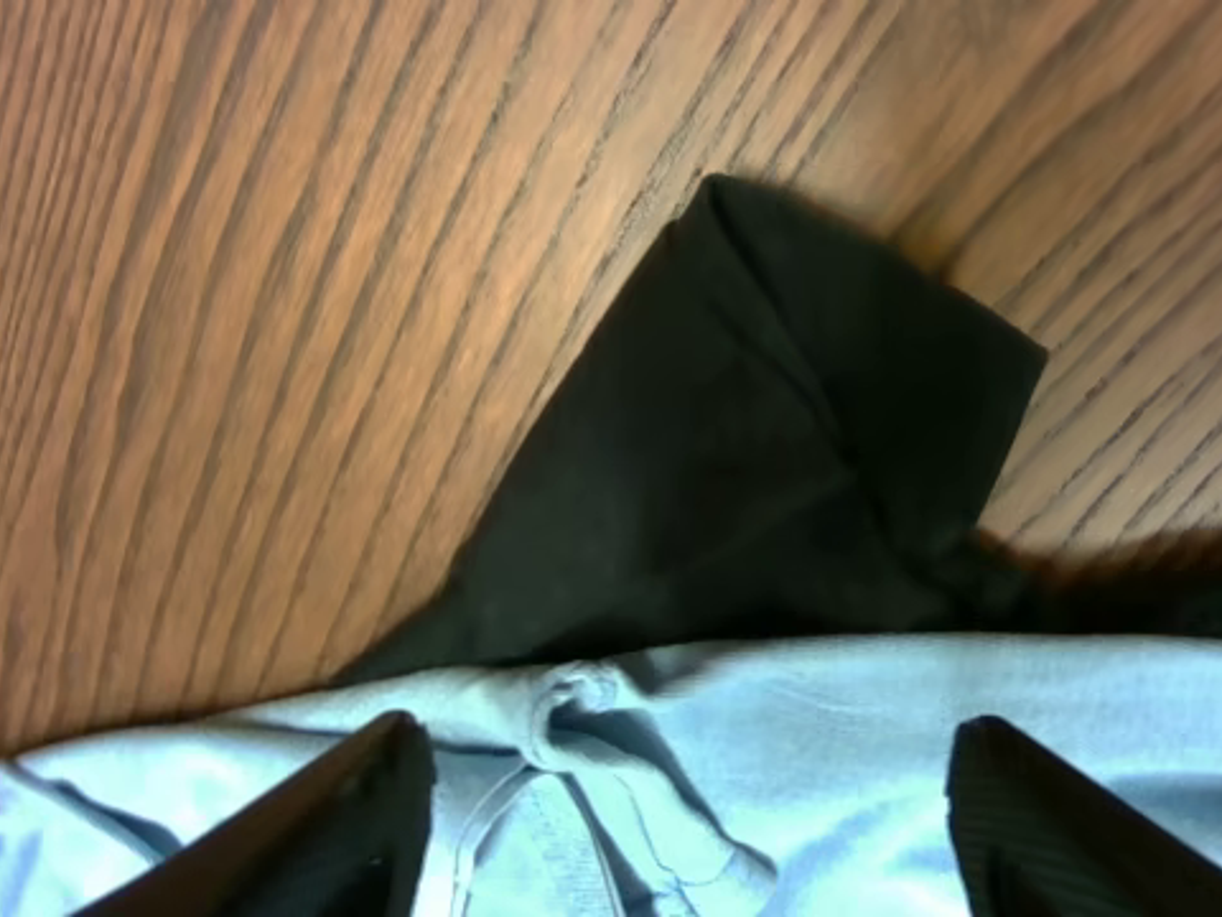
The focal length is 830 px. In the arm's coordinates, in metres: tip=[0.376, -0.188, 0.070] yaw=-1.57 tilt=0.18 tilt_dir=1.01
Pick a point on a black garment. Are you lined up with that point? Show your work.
Black garment: pixel (742, 492)
Spot straight below the gripper: (747, 509)
Error right in the picture ≈ -0.002 m
Error up in the picture ≈ 0.003 m
Picture right, in the arm's axes = (cos(yaw), sin(yaw)) = (cos(-1.57), sin(-1.57)) = (0.001, -1.000)
Picture up, in the arm's axes = (-sin(yaw), cos(yaw)) = (1.000, 0.001)
Move = error right × picture right + error up × picture up = -0.002 × (0.001, -1.000) + 0.003 × (1.000, 0.001) = (0.003, 0.002) m
Goal = tip + move = (0.376, -0.188) + (0.003, 0.002) = (0.379, -0.186) m
Length of the move = √(0.003² + 0.002²) = 0.004 m
Lined up (within 0.02 m)? 0.004 < 0.02, so yes
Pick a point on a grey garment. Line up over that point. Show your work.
Grey garment: pixel (703, 778)
Spot straight below the gripper: (747, 509)
Error right in the picture ≈ -0.008 m
Error up in the picture ≈ -0.061 m
Picture right, in the arm's axes = (cos(yaw), sin(yaw)) = (cos(-1.57), sin(-1.57)) = (0.001, -1.000)
Picture up, in the arm's axes = (-sin(yaw), cos(yaw)) = (1.000, 0.001)
Move = error right × picture right + error up × picture up = -0.008 × (0.001, -1.000) + (-0.061) × (1.000, 0.001) = (-0.061, 0.008) m
Goal = tip + move = (0.376, -0.188) + (-0.061, 0.008) = (0.315, -0.180) m
Length of the move = √((-0.061)² + 0.008²) = 0.062 m
Lined up to begin with (within 0.02 m)? 0.062 ≥ 0.02, so no
